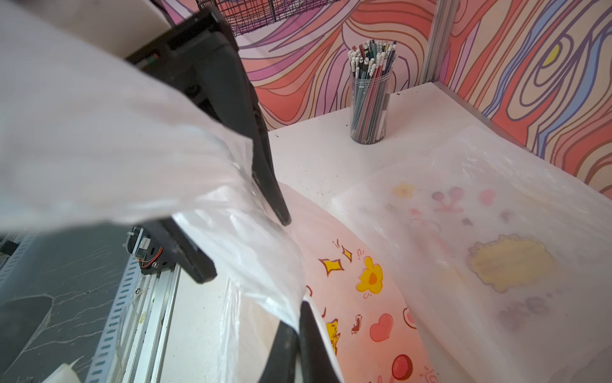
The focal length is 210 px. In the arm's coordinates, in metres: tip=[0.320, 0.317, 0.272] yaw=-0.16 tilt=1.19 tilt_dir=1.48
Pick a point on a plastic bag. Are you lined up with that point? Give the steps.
Plastic bag: pixel (485, 229)
Spot straight below the gripper: (325, 367)
Error right in the image ≈ 0.272 m
Error up in the image ≈ 0.165 m
Image right, in the arm's axes = (cos(yaw), sin(yaw)) = (cos(-0.16), sin(-0.16)) = (0.987, -0.159)
Image up, in the arm's axes = (-sin(yaw), cos(yaw)) = (0.159, 0.987)
Move = error right × image right + error up × image up = 0.272 × (0.987, -0.159) + 0.165 × (0.159, 0.987) = (0.295, 0.120) m
Target = tip + move = (0.320, 0.317) + (0.295, 0.120) = (0.615, 0.437) m
Length of the move = √(0.295² + 0.120²) = 0.318 m
Lined up (within 0.02 m)? 0.318 ≥ 0.02, so no
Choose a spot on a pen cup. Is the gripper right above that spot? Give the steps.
Pen cup: pixel (370, 91)
Spot straight below the gripper: (325, 367)
Error right in the image ≈ 0.128 m
Error up in the image ≈ 0.403 m
Image right, in the arm's axes = (cos(yaw), sin(yaw)) = (cos(-0.16), sin(-0.16)) = (0.987, -0.159)
Image up, in the arm's axes = (-sin(yaw), cos(yaw)) = (0.159, 0.987)
Move = error right × image right + error up × image up = 0.128 × (0.987, -0.159) + 0.403 × (0.159, 0.987) = (0.190, 0.377) m
Target = tip + move = (0.320, 0.317) + (0.190, 0.377) = (0.510, 0.694) m
Length of the move = √(0.190² + 0.377²) = 0.422 m
Lined up (within 0.02 m)? 0.422 ≥ 0.02, so no
